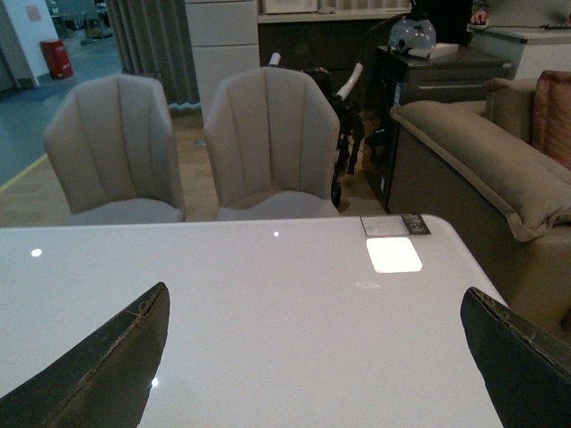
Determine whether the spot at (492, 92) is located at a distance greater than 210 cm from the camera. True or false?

false

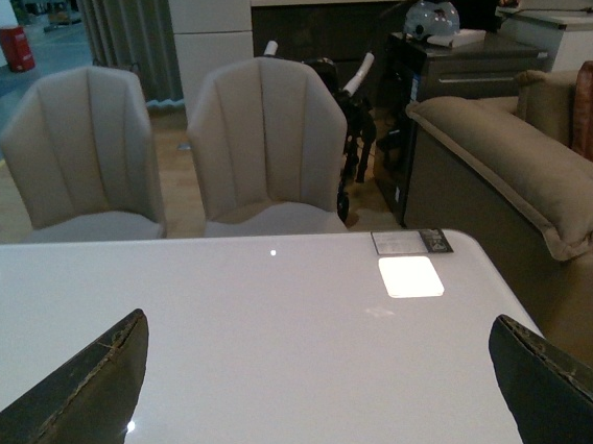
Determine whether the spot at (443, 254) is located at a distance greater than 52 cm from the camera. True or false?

true

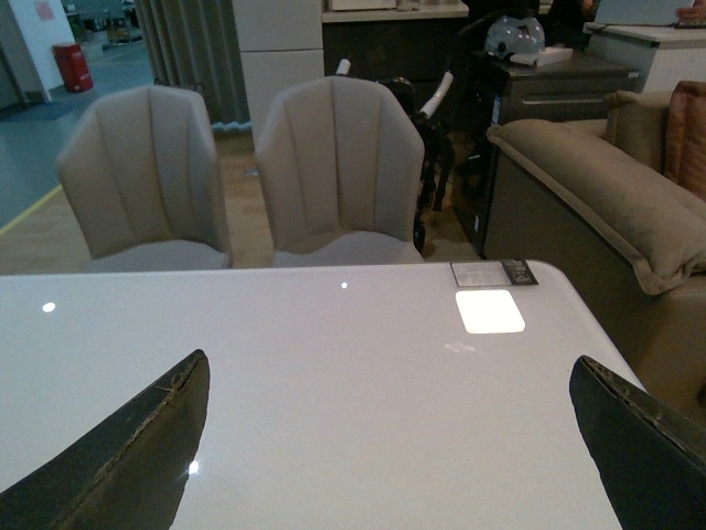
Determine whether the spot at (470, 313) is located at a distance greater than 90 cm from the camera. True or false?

false

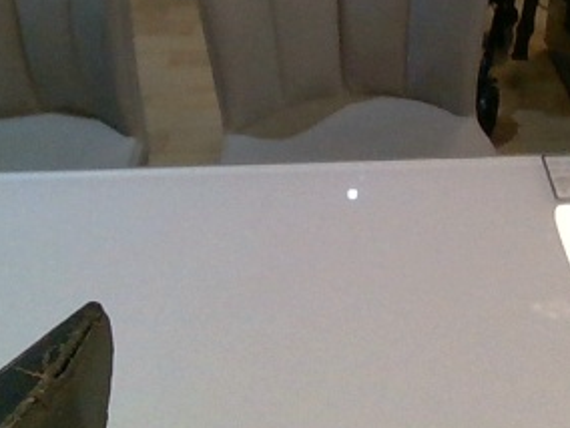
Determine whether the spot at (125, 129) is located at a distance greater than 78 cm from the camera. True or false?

true

